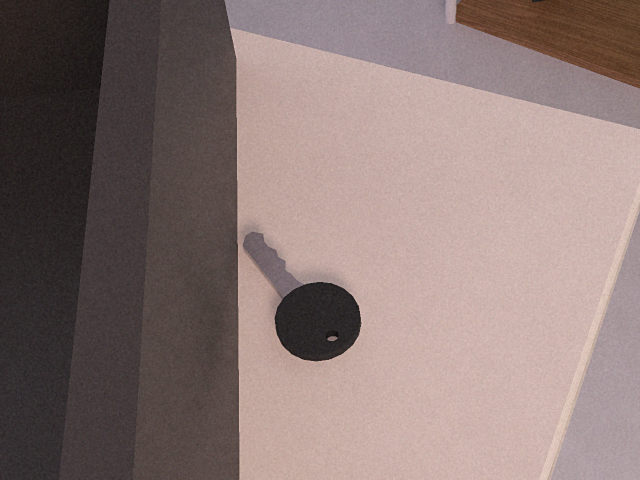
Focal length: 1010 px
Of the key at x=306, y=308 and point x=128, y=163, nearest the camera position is point x=128, y=163.
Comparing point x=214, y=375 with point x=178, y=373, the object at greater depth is point x=214, y=375.
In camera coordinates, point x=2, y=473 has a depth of 29.5 cm.
